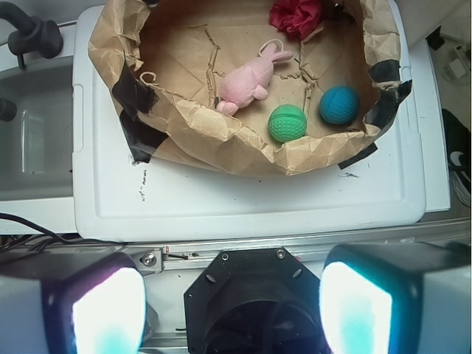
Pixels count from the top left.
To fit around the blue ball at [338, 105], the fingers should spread 4.0 cm.
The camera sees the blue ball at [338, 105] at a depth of 25.0 cm.
